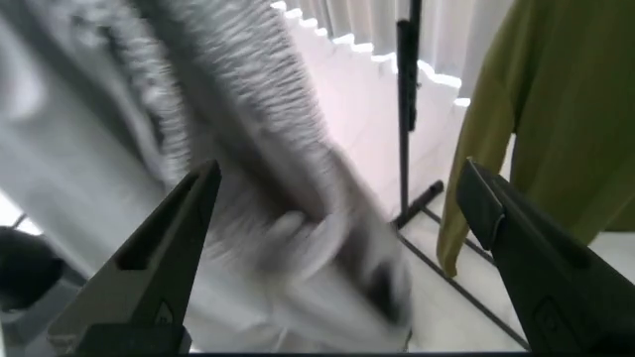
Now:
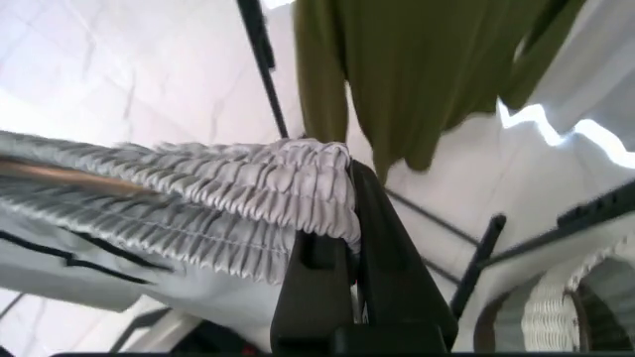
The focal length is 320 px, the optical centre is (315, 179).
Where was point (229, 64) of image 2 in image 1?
[356, 119]
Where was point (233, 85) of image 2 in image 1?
[357, 139]
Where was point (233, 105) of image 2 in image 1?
[354, 157]
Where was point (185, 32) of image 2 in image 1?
[320, 86]
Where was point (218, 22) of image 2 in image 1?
[351, 80]
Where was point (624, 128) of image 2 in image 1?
out of view
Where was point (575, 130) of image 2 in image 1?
out of view
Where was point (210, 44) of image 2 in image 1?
[341, 99]
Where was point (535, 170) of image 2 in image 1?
out of view
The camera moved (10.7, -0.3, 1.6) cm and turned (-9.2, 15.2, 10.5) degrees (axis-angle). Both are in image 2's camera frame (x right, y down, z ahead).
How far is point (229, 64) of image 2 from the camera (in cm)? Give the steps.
Match in image 1: (356, 119)
Lens distortion: small
Corrected for the turn = (356, 119) rotated by (9.2, -15.2, -10.5) degrees = (254, 64)
Parallax in x = 254 − 229 = 25 px
Pixels from centre = 254 − 315 = -61 px
Depth = (focal length × move right − pixels from centre × move ahead) ÷ parallax = (320 × 10.7 − (-61) × 1.6) ÷ 25 = (3424 − (-97.6)) ÷ 25 = 3521.6 ÷ 25 = 140.9 cm
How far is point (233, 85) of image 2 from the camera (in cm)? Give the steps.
Match in image 1: (357, 139)
Lens distortion: small
Corrected for the turn = (357, 139) rotated by (9.2, -15.2, -10.5) degrees = (259, 86)
Parallax in x = 259 − 233 = 26 px
Pixels from centre = 259 − 315 = -56 px
Depth = (focal length × move right − pixels from centre × move ahead) ÷ parallax = (320 × 10.7 − (-56) × 1.6) ÷ 26 = (3424 − (-89.6)) ÷ 26 = 3513.6 ÷ 26 = 135.1 cm
